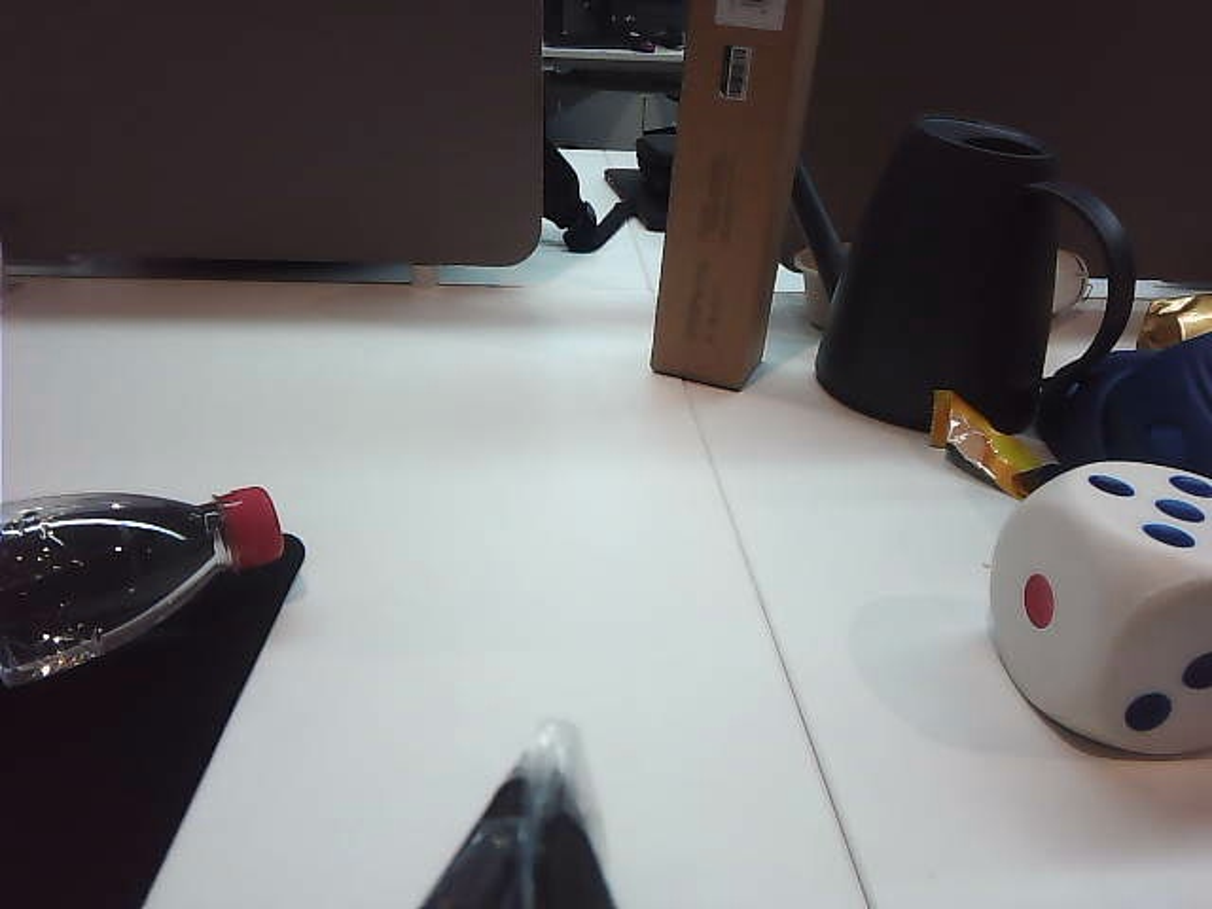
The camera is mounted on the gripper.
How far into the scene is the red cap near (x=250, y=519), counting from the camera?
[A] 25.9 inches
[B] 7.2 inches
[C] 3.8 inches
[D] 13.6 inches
D

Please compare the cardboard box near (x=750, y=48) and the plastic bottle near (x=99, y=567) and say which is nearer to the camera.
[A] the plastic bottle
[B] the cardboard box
A

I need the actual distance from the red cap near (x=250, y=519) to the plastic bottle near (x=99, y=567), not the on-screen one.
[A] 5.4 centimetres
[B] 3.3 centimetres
A

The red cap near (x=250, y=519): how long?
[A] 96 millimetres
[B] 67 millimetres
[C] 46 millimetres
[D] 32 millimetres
D

